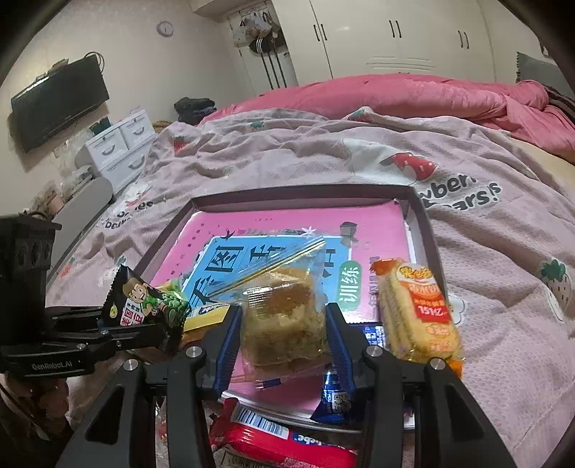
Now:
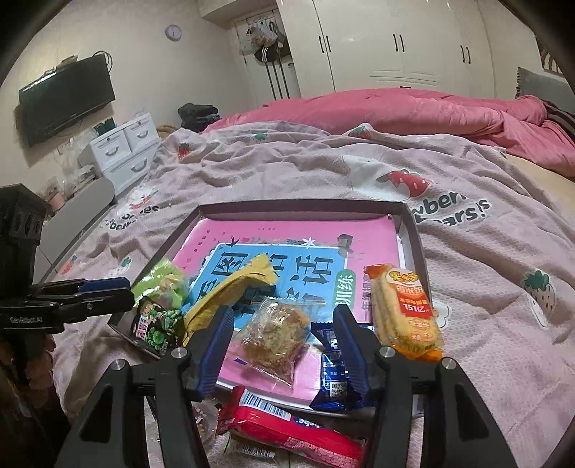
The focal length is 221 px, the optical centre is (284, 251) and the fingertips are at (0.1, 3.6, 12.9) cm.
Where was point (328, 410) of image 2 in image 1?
[330, 422]
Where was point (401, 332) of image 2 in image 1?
[418, 343]
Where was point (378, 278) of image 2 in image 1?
[387, 275]
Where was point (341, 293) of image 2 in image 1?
[345, 287]
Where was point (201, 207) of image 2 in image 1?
[194, 200]
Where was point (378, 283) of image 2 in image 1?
[387, 281]
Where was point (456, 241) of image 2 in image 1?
[469, 228]
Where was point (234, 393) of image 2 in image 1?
[226, 407]
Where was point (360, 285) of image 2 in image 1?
[367, 278]
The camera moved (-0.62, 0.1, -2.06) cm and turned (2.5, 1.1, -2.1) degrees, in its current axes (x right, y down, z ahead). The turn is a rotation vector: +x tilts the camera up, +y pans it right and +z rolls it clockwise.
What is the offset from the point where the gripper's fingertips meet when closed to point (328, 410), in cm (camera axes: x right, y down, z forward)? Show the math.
Same point in image 1: (330, 422)
Lens distortion: too large to triangulate
Depth ≈ 10.8 cm
Right of the camera ≈ 2.7 cm
Down from the camera ≈ 9.7 cm
From the fingertips = (right, down, depth) - fingertips = (2.7, 9.7, 10.8) - (0.1, 3.6, 12.9) = (2.6, 6.1, -2.1) cm
Would closing now pinch that exact spot? no
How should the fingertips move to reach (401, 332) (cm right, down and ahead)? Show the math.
Same point in image 1: (418, 343)
Lens distortion: too large to triangulate
Depth ≈ 11.0 cm
Right of the camera ≈ 6.8 cm
Down from the camera ≈ 4.7 cm
From the fingertips = (right, down, depth) - fingertips = (6.8, 4.7, 11.0) - (0.1, 3.6, 12.9) = (6.7, 1.1, -1.9) cm
Would closing now pinch that exact spot? no
